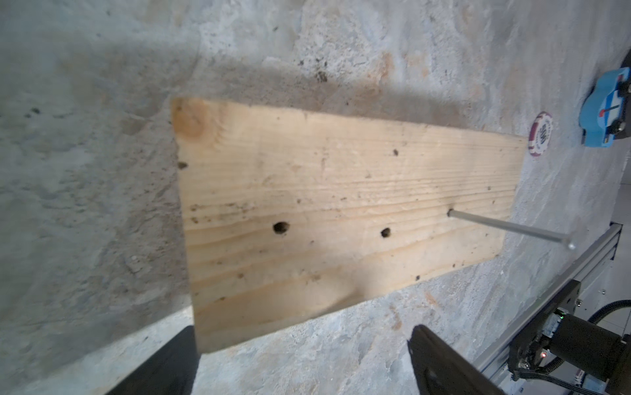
What move in the plane normal to the approach direction makes the tool tip face the pale wooden board seen at column 312, row 170 head-on, in cm? Digits only. Use signs: + is left and down.

(-0.2, -6.3)

How far is the pale wooden board seen at column 312, row 170 from me, looking through this camera, in cm? Digits only.

7.9

